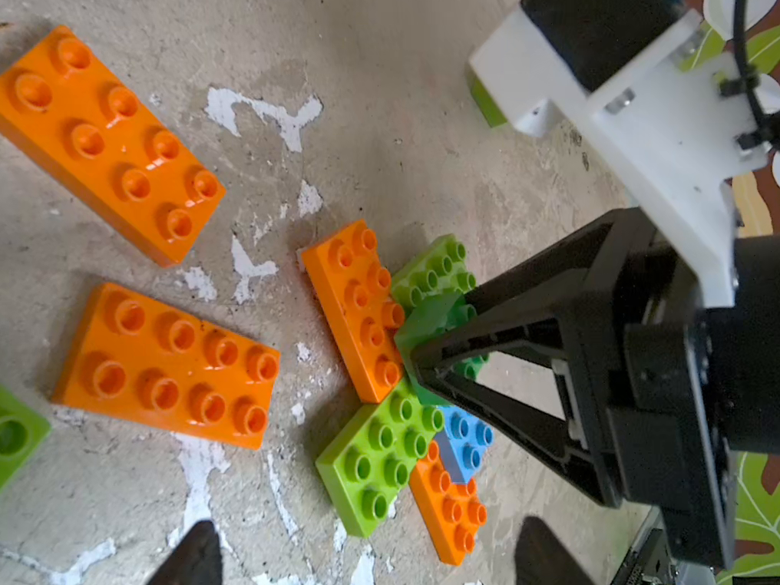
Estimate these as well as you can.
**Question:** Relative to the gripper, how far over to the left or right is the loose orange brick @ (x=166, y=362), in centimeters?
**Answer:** Looks like 6.0 centimeters left.

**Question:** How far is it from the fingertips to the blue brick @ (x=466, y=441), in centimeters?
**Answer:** The fingertips are 16.1 centimeters from the blue brick @ (x=466, y=441).

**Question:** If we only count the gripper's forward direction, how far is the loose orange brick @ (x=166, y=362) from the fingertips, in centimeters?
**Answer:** 5.9 centimeters ahead.

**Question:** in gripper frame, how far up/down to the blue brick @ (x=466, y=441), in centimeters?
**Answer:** The up/down offset of the blue brick @ (x=466, y=441) from the tool axis, in the gripper's frame, is 9.7 centimeters down.

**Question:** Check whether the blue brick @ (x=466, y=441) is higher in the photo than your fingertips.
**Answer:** Yes.

